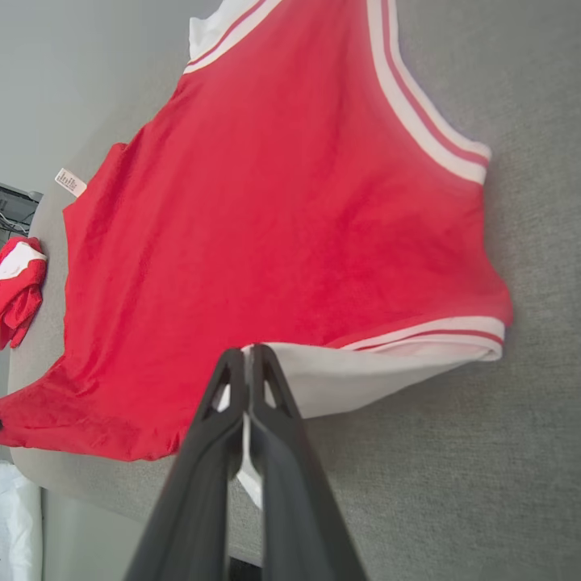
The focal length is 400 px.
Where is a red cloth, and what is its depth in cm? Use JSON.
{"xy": [14, 283], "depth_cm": 55.1}
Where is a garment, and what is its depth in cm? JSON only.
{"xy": [276, 223], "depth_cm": 23.4}
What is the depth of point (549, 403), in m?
0.133
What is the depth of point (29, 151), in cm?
106.2
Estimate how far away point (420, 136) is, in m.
0.179
